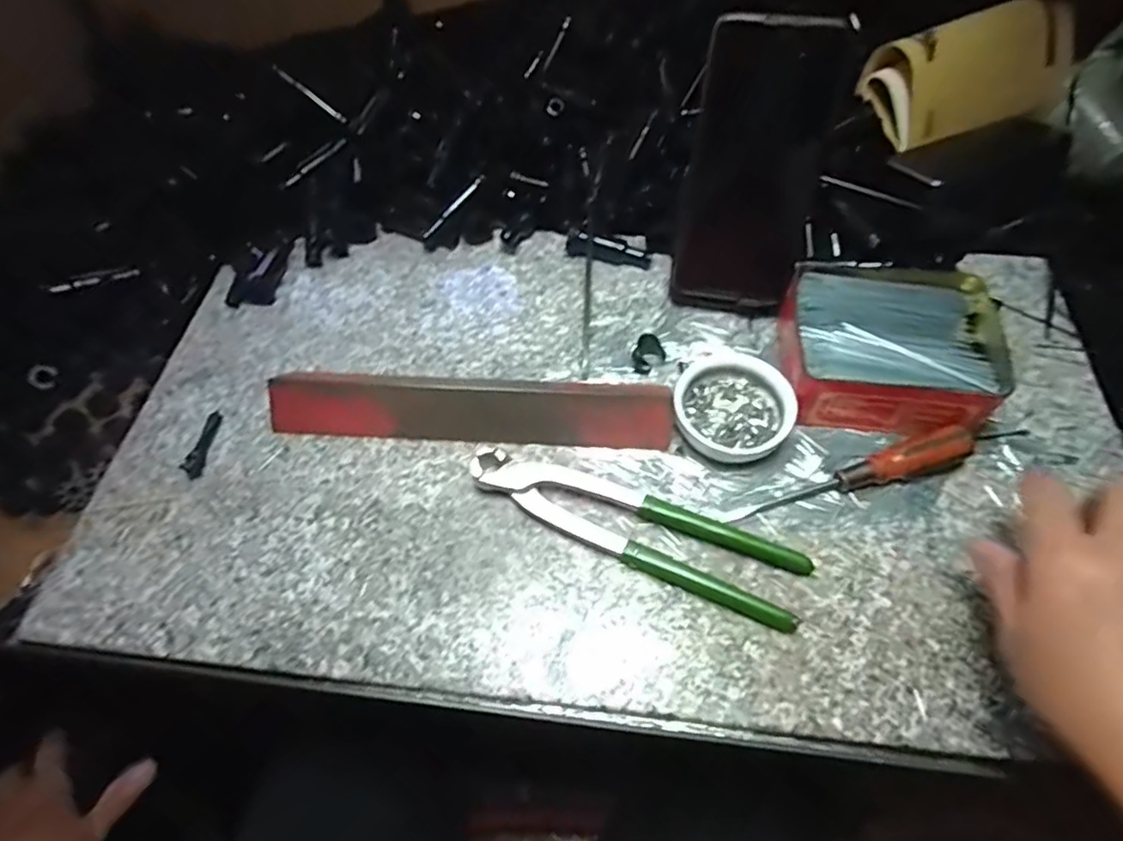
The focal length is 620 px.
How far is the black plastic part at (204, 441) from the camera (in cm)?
40.3
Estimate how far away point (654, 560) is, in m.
0.35
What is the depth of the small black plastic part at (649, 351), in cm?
42.0
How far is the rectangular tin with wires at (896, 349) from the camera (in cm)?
40.7
